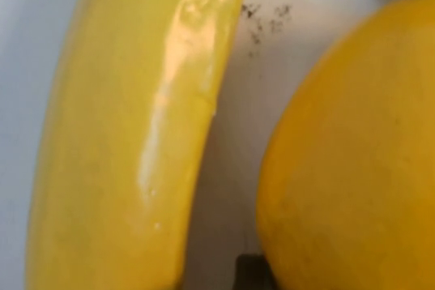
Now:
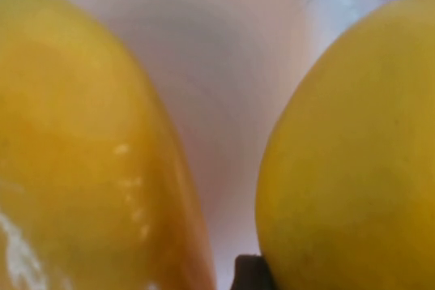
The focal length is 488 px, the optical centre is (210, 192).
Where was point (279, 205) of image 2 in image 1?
moved
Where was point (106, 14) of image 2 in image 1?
out of view
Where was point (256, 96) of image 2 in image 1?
out of view
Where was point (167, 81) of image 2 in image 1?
out of view
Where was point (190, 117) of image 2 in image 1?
out of view
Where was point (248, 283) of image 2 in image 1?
on the gripper
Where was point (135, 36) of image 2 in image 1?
out of view
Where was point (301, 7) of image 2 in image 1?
out of view
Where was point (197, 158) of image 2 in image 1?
out of view
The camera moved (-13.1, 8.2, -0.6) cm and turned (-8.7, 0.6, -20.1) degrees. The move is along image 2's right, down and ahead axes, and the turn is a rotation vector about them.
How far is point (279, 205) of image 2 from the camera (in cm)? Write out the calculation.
Same point in image 1: it moved, so can't triangulate
Depth ≈ 9.8 cm
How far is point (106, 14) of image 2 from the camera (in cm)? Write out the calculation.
Same point in image 1: out of view, so can't triangulate
Depth ≈ 16.5 cm
